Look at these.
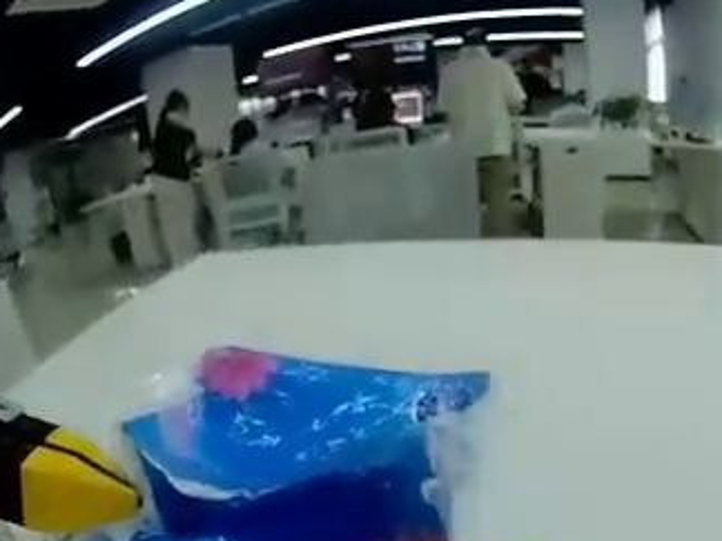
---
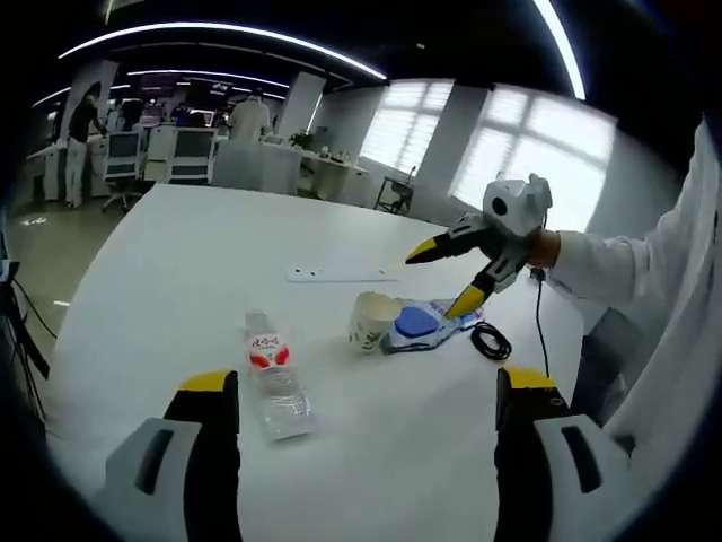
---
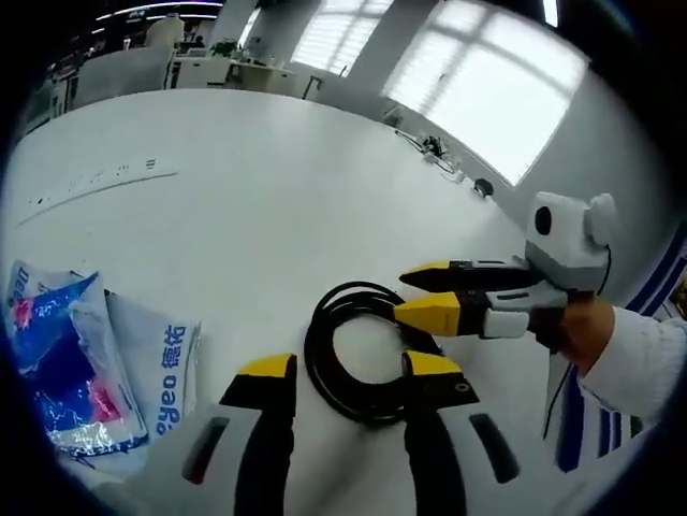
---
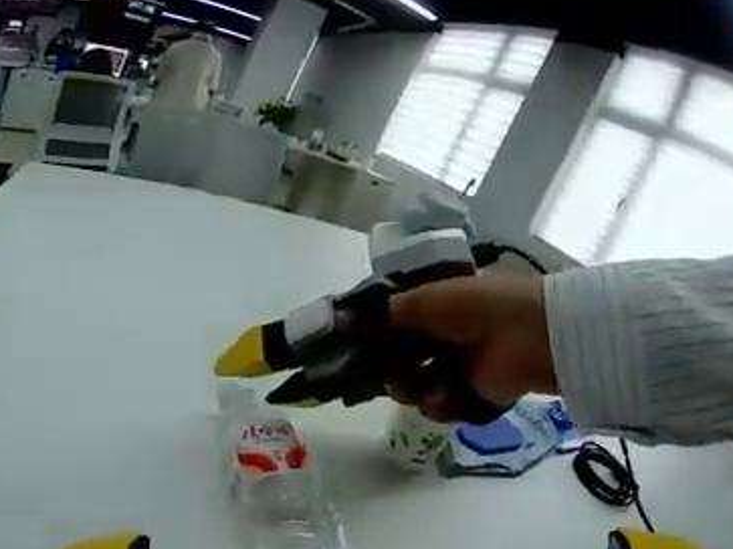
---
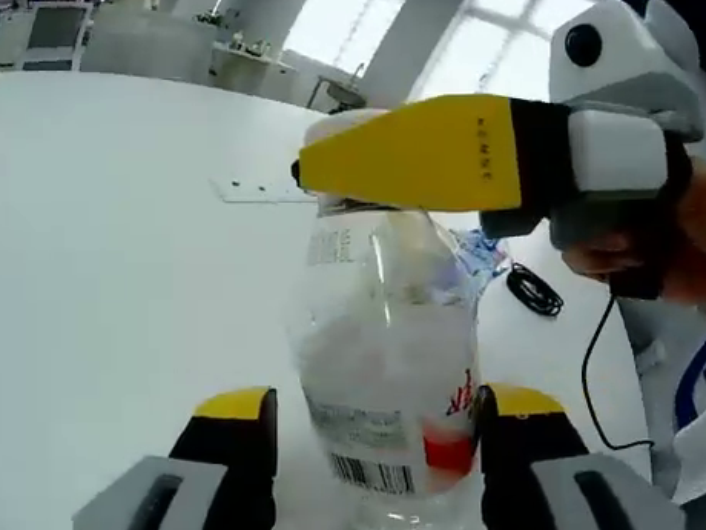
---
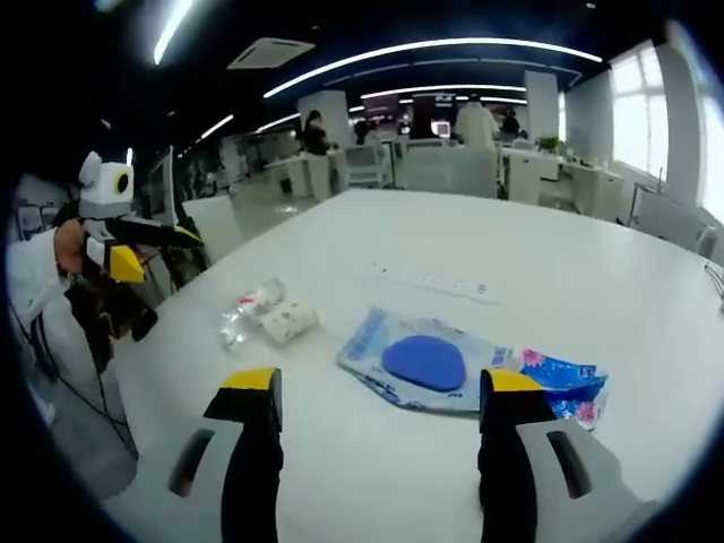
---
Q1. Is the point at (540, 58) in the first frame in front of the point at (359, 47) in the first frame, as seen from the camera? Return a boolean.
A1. false

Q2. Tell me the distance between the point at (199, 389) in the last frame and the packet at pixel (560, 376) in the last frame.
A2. 52 centimetres

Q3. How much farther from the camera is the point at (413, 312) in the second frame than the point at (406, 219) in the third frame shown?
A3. 13 centimetres

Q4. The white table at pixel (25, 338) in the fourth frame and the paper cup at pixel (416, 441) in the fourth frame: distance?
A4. 37 centimetres

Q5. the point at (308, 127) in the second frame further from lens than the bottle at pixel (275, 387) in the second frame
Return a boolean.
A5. true

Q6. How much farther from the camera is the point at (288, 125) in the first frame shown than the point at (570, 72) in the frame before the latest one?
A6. 344 centimetres

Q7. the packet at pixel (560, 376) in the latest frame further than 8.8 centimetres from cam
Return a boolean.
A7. true

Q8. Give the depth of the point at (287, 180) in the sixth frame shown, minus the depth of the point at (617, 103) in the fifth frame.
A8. 463 centimetres

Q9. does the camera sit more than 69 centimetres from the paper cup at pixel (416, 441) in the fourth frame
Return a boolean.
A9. false

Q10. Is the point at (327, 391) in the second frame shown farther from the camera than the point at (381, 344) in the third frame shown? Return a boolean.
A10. true

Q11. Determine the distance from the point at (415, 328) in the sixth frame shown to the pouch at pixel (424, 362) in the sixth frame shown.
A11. 6 centimetres

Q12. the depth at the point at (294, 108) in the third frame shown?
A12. 61 centimetres

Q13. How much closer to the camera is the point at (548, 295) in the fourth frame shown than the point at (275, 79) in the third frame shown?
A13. 197 centimetres

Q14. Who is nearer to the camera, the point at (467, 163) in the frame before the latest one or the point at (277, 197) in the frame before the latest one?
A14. the point at (467, 163) in the frame before the latest one

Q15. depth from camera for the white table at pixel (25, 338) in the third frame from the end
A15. 29 centimetres

